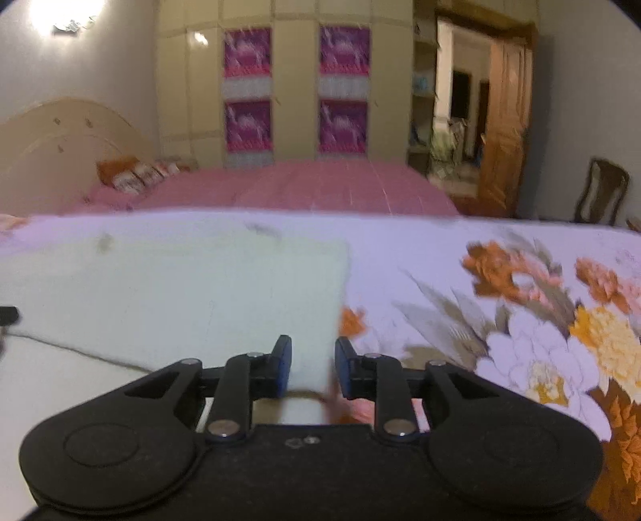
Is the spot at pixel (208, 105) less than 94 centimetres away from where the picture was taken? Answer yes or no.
no

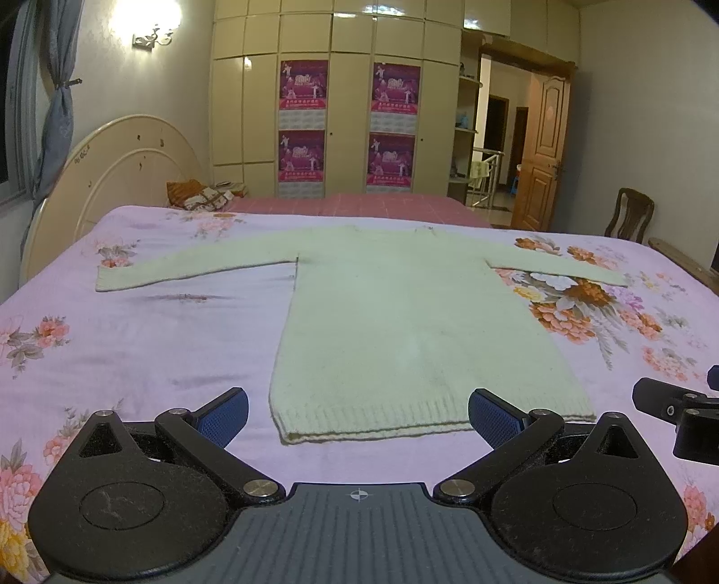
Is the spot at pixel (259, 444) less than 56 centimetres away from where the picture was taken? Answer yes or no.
yes

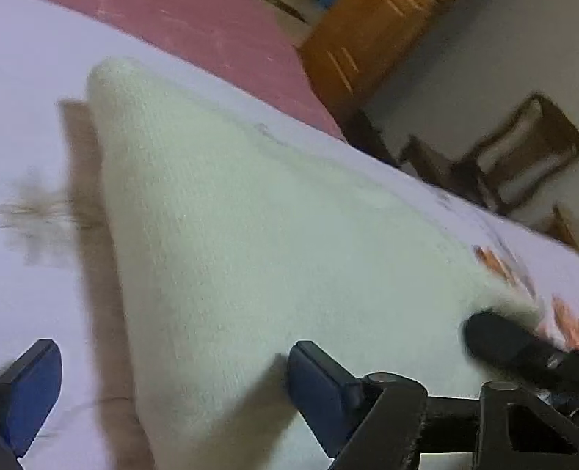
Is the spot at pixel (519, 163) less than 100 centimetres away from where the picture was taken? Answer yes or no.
no

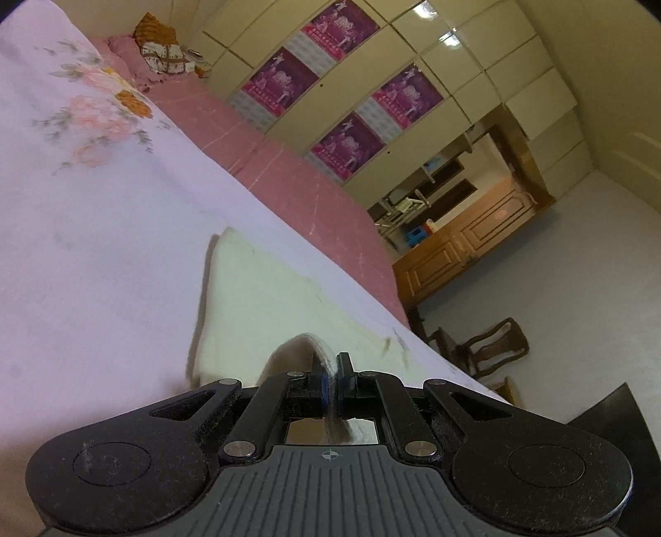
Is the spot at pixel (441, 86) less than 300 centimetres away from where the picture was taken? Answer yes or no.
yes

